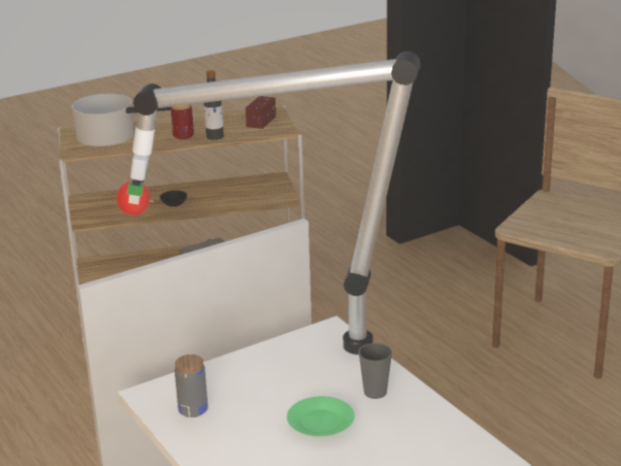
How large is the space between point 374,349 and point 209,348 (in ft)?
1.718

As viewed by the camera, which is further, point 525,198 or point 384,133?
point 525,198

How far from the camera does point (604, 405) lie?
12.489ft

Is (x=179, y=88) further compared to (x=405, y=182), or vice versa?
(x=405, y=182)

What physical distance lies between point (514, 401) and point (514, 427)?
14.6 centimetres

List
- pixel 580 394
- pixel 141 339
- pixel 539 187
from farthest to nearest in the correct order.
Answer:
1. pixel 539 187
2. pixel 580 394
3. pixel 141 339

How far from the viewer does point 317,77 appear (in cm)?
253.6

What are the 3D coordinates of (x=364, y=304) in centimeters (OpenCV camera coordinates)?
(12.9, 17.1, 277.4)

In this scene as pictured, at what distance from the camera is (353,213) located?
5163mm

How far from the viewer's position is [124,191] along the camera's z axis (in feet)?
9.008

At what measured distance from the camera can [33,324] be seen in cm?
436.7

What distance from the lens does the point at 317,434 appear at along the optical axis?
8.233ft

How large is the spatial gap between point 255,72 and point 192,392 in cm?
457.0

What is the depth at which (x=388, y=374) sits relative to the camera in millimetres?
2632

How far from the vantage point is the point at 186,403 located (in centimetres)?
257.9

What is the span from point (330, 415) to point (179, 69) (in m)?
4.730

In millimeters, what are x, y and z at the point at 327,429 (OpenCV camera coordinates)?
(37, 431, 2541)
